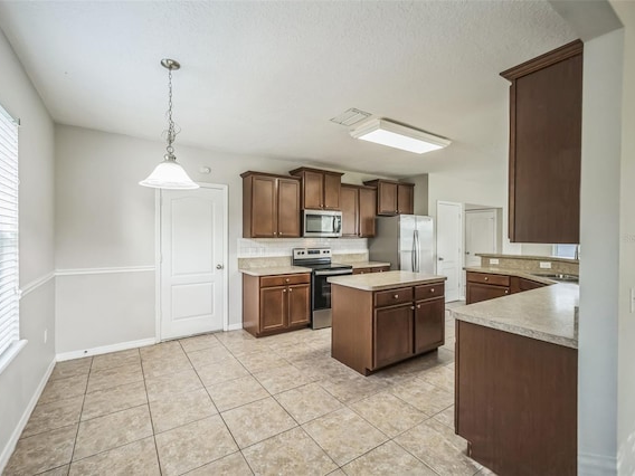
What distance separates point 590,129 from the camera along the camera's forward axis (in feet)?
4.29

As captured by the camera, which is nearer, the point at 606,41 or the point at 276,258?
the point at 606,41

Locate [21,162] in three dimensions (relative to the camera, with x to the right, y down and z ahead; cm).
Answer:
(-212, -54, 214)

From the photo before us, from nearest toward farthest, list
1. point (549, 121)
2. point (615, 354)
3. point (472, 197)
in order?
point (615, 354), point (549, 121), point (472, 197)

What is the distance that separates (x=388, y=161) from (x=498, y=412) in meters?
3.81

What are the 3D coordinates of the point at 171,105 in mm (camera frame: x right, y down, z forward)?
(-1311, -1186, 2733)

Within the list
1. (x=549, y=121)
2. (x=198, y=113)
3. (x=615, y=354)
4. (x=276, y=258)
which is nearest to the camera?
(x=615, y=354)

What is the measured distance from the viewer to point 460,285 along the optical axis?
6.56 metres

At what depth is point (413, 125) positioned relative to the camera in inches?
129

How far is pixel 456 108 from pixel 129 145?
3550 mm

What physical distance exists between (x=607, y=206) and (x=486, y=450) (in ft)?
4.78

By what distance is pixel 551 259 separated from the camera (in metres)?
3.86

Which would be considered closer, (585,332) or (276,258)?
(585,332)

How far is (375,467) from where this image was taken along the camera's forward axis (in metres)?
1.80

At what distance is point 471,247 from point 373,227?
313 cm

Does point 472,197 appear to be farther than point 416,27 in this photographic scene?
Yes

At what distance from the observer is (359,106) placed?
2805 mm

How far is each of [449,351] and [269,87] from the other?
3301 millimetres

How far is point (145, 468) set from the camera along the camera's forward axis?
5.74 feet

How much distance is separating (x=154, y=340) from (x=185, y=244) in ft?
4.05

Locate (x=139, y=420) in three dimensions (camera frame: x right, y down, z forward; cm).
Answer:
(-129, 132, 220)

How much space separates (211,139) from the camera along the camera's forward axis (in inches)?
145

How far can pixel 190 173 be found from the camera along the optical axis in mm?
4001
